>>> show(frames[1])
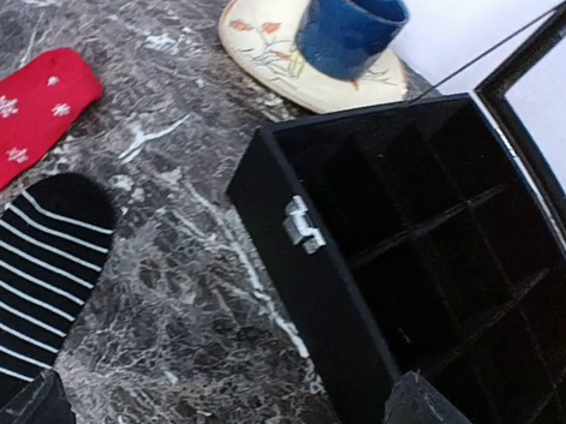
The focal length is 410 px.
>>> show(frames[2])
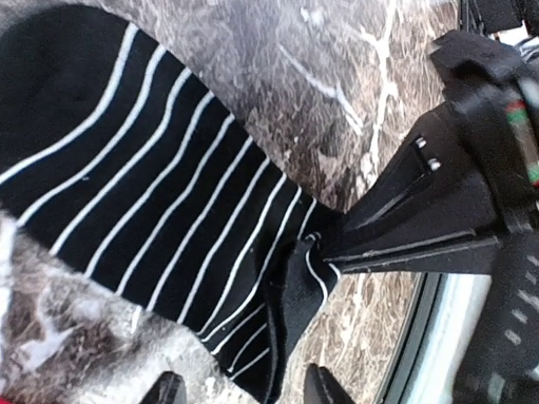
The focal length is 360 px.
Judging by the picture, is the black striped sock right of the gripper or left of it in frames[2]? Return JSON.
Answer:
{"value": "left"}
